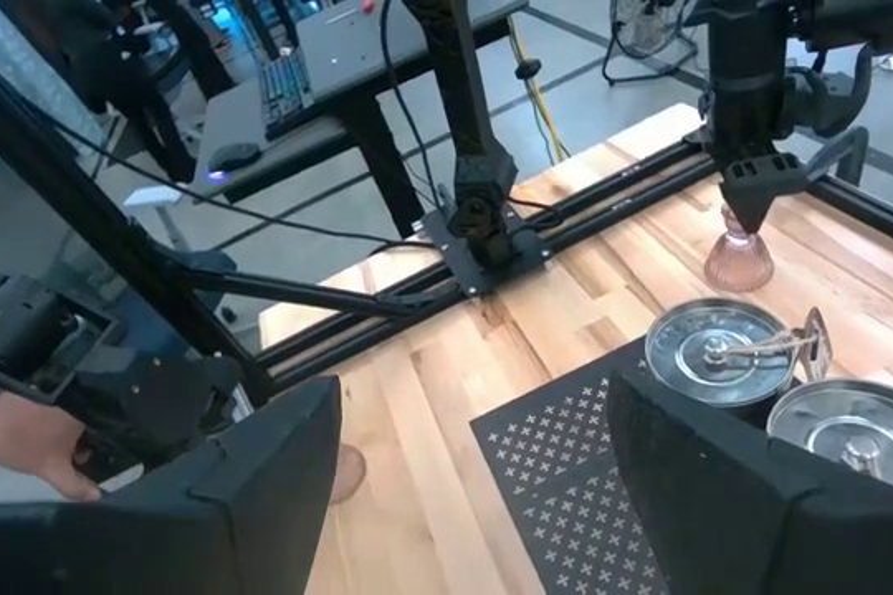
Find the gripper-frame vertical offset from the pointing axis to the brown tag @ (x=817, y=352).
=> 2.9 in down
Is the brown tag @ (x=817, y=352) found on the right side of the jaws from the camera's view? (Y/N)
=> Y
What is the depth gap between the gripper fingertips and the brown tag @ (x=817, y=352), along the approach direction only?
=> 6.5 in
